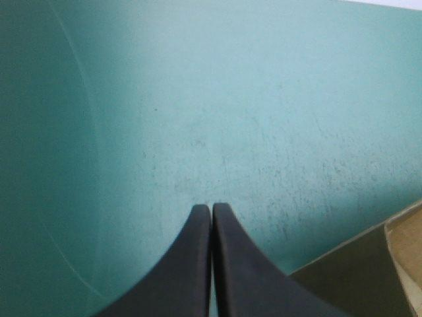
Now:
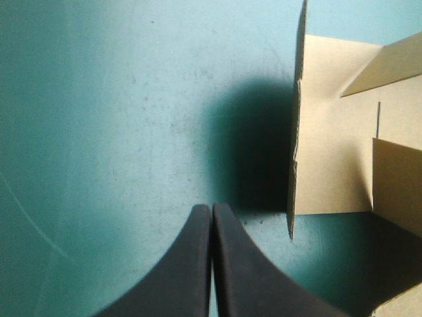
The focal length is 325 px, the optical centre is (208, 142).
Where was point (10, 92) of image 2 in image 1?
[56, 174]
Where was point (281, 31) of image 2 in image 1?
[259, 100]
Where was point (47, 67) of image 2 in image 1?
[81, 152]
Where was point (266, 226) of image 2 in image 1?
hidden
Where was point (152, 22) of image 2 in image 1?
[156, 108]
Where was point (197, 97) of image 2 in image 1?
[194, 161]
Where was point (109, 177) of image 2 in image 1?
[129, 231]
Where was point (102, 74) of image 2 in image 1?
[121, 153]
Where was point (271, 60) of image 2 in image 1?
[252, 124]
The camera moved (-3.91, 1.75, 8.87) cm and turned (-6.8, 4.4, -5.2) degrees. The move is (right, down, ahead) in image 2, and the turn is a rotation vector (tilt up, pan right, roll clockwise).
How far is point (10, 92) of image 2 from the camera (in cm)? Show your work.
Same point in image 1: (56, 174)
Lens distortion: small
With the camera's turn undone = (56, 174) rotated by (6.8, -4.4, 5.2) degrees = (24, 120)
Shift in y = 120 - 92 = 28 px
Pixels from centre = 120 - 142 = -22 px
Depth = (focal length * move down - pixels from centre * move ahead) / shift = (325 * 1.75 - (-22) * 8.87) / 28 = (568.75 - (-195.14)) / 28 = 763.89 / 28 = 27.3 cm
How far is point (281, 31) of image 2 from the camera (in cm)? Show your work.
Same point in image 1: (259, 100)
Lens distortion: small
With the camera's turn undone = (259, 100) rotated by (6.8, -4.4, 5.2) degrees = (240, 64)
Shift in x = 240 - 281 = -41 px
Pixels from centre = 240 - 208 = 32 px
Depth = (focal length * move right - pixels from centre * move ahead) / shift = (325 * (-3.91) - 32 * 8.87) / (-41) = (-1270.75 - 283.84) / (-41) = -1554.59 / (-41) = 37.9 cm
